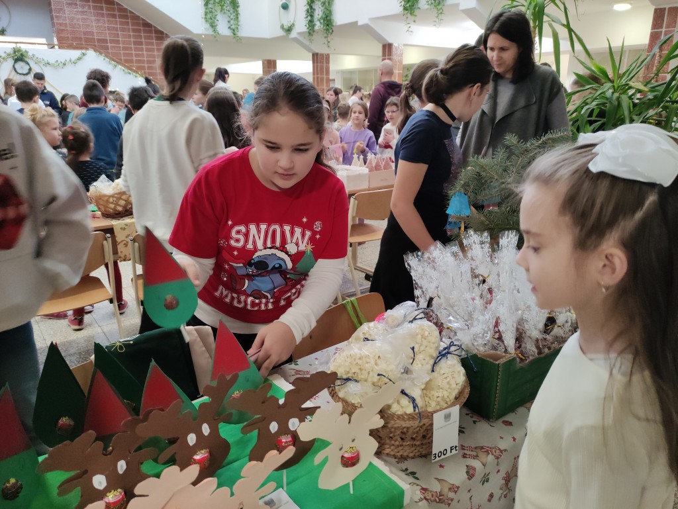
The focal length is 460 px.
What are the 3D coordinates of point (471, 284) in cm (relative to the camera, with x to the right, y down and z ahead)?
(32, 7, 110)

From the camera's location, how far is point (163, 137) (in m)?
2.17

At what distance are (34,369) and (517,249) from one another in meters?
1.29

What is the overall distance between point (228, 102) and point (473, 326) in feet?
8.32

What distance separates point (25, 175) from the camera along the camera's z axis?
1.00 meters

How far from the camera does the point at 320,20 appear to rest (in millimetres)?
10133

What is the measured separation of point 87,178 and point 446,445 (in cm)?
332

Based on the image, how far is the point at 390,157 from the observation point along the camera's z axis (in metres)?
4.54

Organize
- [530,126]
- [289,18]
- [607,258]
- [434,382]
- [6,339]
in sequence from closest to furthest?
[607,258], [434,382], [6,339], [530,126], [289,18]

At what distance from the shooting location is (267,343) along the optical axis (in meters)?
1.11

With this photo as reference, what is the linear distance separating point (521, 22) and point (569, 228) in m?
1.62

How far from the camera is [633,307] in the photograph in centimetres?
67

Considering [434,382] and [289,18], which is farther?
[289,18]

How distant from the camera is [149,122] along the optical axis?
7.18 feet

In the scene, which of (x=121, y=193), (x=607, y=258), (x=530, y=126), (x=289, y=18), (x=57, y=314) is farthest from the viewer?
(x=289, y=18)

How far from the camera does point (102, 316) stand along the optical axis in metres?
3.43

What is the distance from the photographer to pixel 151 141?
7.23 ft

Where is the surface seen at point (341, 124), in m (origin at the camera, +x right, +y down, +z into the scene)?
(0.04, -1.76, 6.20)

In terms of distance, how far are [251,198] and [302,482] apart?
730 mm

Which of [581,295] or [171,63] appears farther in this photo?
[171,63]

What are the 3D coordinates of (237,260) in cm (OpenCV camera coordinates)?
(-28, 2, 127)

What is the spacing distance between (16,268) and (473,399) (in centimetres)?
104
